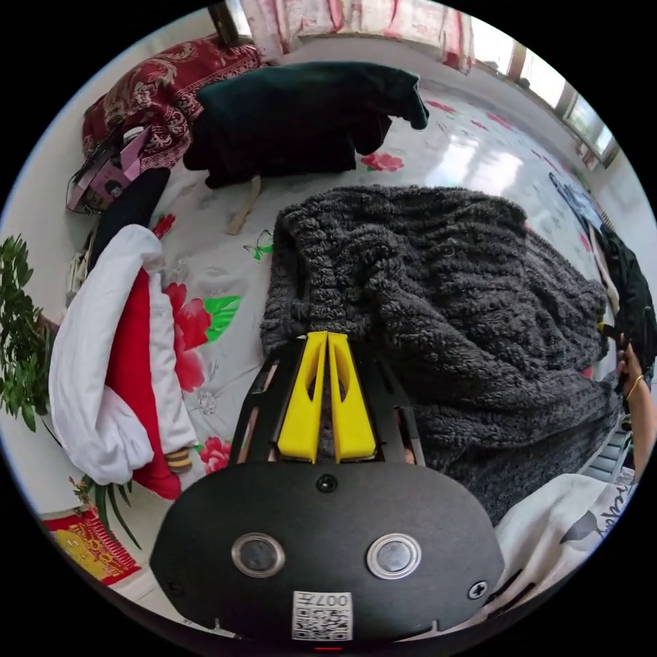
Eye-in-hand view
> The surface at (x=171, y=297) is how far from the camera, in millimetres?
300
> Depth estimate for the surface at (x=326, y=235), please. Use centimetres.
22.0
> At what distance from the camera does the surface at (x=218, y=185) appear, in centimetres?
33.9
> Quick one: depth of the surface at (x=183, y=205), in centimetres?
35.3
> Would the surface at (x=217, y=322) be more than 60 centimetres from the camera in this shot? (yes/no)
no
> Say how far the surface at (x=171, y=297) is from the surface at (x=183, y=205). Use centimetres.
28.8
